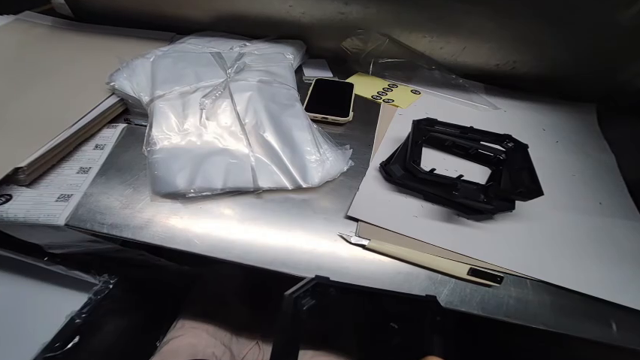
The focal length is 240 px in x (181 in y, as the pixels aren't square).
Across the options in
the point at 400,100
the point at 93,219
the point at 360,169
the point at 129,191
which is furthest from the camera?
the point at 400,100

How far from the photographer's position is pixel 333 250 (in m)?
0.235

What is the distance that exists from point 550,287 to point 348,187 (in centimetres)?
23.0

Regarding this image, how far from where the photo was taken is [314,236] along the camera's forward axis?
242 millimetres

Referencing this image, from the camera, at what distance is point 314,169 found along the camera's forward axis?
0.285 meters

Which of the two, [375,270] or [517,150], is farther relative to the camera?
[517,150]

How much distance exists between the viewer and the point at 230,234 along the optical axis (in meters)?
0.223

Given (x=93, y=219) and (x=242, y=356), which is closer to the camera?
(x=93, y=219)

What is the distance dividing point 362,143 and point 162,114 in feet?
0.896

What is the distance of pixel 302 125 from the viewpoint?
328 mm

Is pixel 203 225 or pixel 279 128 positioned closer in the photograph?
pixel 203 225

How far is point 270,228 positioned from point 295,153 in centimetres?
12.5

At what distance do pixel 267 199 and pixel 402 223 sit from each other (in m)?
0.153

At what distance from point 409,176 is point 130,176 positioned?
0.324 m

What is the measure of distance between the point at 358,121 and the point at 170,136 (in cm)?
27.9

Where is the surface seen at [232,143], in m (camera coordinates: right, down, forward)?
(-0.109, -0.061, 0.290)

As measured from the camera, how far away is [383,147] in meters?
0.369

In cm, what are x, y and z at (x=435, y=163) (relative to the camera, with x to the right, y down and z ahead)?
(15.4, -2.7, 36.9)

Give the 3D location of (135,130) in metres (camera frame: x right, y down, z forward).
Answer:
(-0.259, -0.094, 0.306)

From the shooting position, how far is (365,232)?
25.7 cm

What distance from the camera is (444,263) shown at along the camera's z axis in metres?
0.247

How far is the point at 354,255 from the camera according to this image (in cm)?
23.7

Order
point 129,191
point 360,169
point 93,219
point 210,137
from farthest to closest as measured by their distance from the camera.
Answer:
point 360,169 > point 210,137 > point 129,191 > point 93,219
